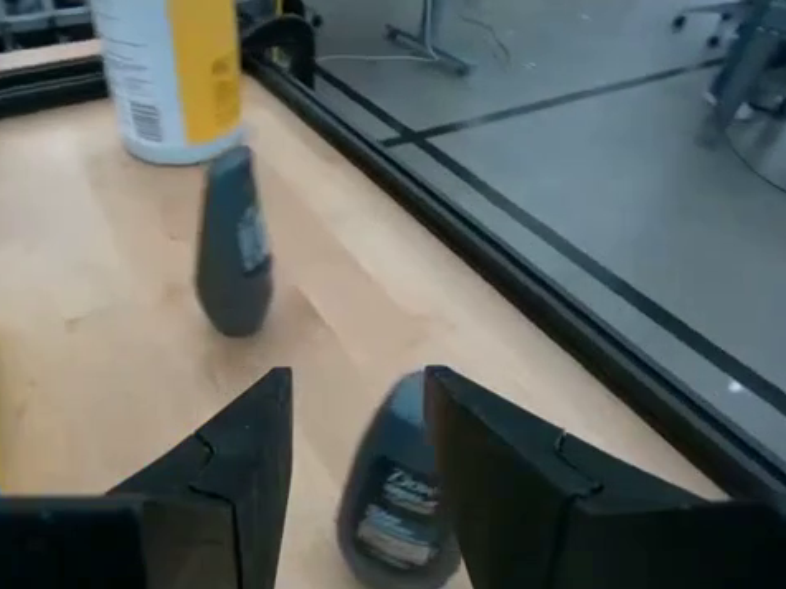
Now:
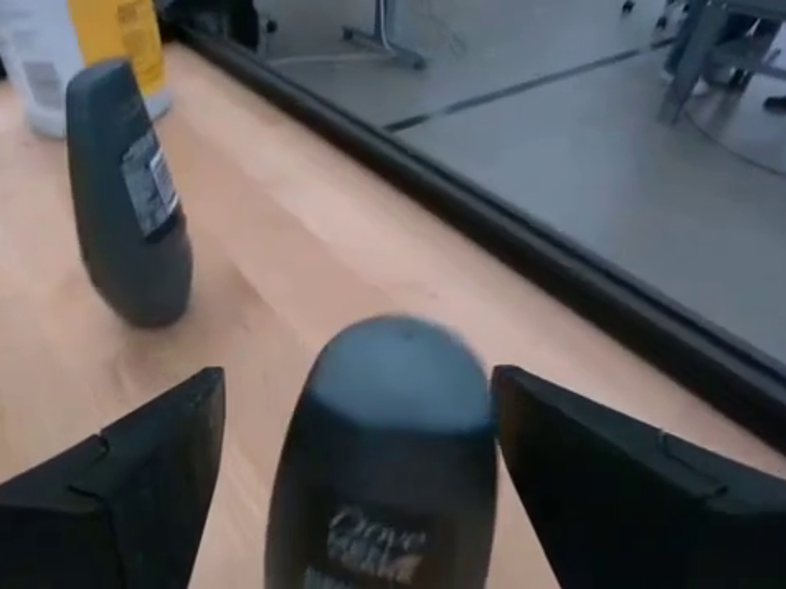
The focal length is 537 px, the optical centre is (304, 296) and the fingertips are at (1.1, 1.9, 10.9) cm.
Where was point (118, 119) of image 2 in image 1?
[240, 194]
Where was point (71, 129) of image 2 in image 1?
[208, 200]
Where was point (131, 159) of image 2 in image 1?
[244, 219]
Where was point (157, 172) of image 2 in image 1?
[259, 227]
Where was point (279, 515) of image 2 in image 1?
[355, 477]
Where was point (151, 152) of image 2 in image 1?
[256, 212]
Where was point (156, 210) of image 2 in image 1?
[256, 254]
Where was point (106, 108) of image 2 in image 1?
[233, 187]
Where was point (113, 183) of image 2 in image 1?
[228, 235]
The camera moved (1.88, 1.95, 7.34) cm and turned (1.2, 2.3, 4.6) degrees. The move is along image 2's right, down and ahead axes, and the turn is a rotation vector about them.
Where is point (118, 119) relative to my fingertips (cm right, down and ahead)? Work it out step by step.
In image 1: (240, 194)
Lens distortion: small
Corrected for the turn = (240, 194) rotated by (-1.2, -2.3, -4.6) degrees = (211, 211)
Shift in x = 211 - 118 = 93 px
Pixels from centre = 211 - 304 = -93 px
Depth = (focal length × move right - pixels from centre × move ahead) / shift = (537 × 1.88 - (-93) × 7.34) / 93 = (1009.56 - (-682.62)) / 93 = 1692.18 / 93 = 18.2 cm
Right of the camera = (x - centre x) × depth / focal length = (118 - 304) × 18.2 / 537 = -6.3 cm
Down from the camera = (y - centre y) × depth / focal length = (119 - 296) × 18.2 / 537 = -6.0 cm
From the fingertips = (right, down, depth) - fingertips = (-6.3, -6.0, 18.2) - (1.1, 1.9, 10.9) = (-7.4, -7.9, 7.3) cm
Between the fingers? no
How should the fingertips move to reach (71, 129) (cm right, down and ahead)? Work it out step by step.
In image 1: (208, 200)
Lens distortion: small
Corrected for the turn = (208, 200) rotated by (-1.2, -2.3, -4.6) degrees = (179, 220)
Shift in x = 179 - 71 = 108 px
Pixels from centre = 179 - 304 = -125 px
Depth = (focal length × move right - pixels from centre × move ahead) / shift = (537 × 1.88 - (-125) × 7.34) / 108 = (1009.56 - (-917.5)) / 108 = 1927.06 / 108 = 17.8 cm
Right of the camera = (x - centre x) × depth / focal length = (71 - 304) × 17.8 / 537 = -7.7 cm
Down from the camera = (y - centre y) × depth / focal length = (129 - 296) × 17.8 / 537 = -5.5 cm
From the fingertips = (right, down, depth) - fingertips = (-7.7, -5.5, 17.8) - (1.1, 1.9, 10.9) = (-8.8, -7.4, 6.9) cm
Between the fingers? no
